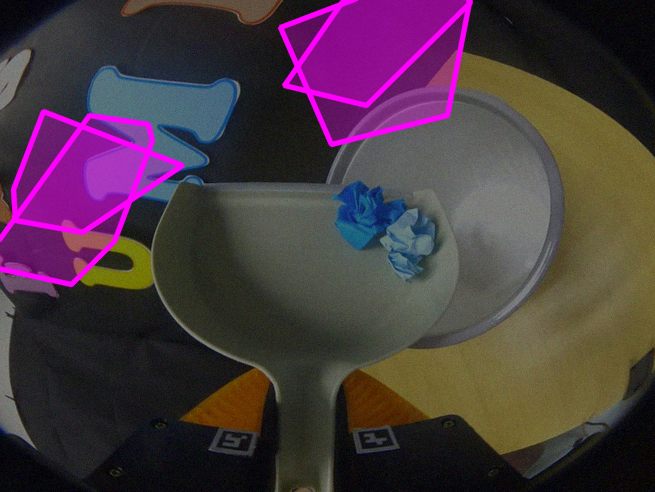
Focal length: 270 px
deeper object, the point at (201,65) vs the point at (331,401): The point at (201,65).
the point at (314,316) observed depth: 0.160 metres.
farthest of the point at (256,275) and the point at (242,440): The point at (256,275).
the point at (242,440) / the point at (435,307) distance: 0.125 metres.
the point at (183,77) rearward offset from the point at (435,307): 0.184 metres.
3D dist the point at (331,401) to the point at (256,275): 0.104 metres.
